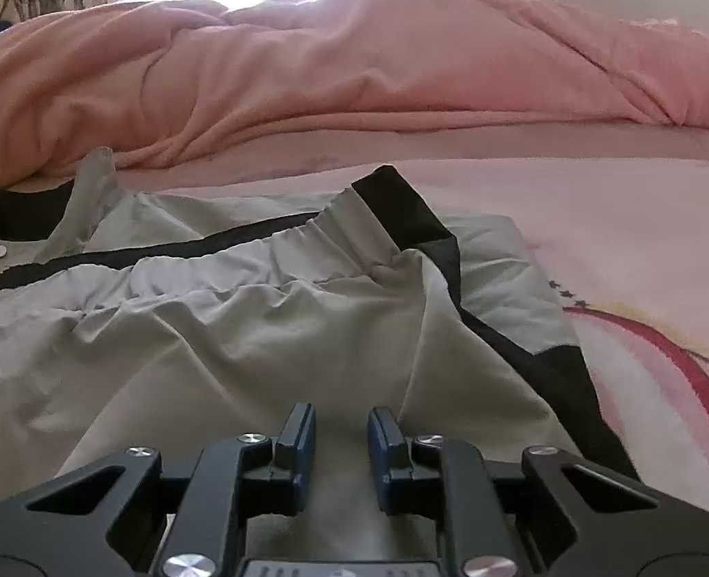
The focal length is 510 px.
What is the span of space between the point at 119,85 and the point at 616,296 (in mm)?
484

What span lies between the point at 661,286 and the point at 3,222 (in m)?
0.43

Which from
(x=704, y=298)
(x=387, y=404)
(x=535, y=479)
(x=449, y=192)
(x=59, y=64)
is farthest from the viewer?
(x=59, y=64)

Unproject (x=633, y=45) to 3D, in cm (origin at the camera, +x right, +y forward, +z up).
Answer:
(36.7, 54.6, 31.9)

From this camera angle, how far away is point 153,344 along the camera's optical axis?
0.15 metres

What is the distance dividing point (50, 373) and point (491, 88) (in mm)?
525

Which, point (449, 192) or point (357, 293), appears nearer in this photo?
point (357, 293)

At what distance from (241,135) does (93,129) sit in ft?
0.51

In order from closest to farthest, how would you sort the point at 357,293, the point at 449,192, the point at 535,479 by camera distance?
1. the point at 535,479
2. the point at 357,293
3. the point at 449,192

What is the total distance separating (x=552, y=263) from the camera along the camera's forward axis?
26.1 cm

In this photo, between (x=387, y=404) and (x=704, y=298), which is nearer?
(x=387, y=404)

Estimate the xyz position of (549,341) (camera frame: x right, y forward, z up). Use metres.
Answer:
(0.073, 0.181, -0.019)

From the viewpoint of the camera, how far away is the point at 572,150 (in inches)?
17.59

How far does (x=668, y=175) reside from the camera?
38.3 centimetres

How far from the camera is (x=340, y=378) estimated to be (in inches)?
5.85

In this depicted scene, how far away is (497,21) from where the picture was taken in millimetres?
559

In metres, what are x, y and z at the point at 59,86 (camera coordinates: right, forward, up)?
(-0.302, 0.436, 0.210)

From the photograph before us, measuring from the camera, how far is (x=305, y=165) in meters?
0.41

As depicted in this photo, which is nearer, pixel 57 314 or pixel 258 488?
pixel 258 488

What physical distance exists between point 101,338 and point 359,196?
0.426ft

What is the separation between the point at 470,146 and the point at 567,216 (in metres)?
0.16

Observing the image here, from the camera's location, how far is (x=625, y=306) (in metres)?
0.23

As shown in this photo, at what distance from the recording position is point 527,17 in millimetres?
563
